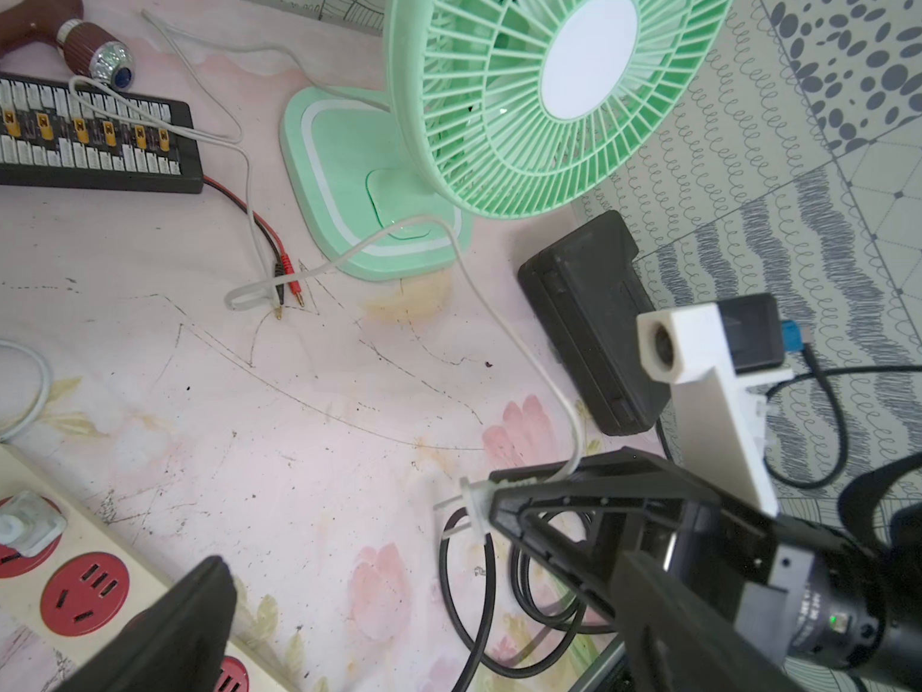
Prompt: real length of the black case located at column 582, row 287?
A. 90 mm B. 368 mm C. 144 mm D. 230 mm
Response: D. 230 mm

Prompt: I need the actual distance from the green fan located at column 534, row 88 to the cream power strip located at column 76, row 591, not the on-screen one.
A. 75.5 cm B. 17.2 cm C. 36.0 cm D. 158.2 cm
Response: C. 36.0 cm

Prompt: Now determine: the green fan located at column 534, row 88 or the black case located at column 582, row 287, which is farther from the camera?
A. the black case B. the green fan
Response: A. the black case

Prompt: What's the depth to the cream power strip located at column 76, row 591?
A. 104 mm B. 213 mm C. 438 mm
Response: B. 213 mm

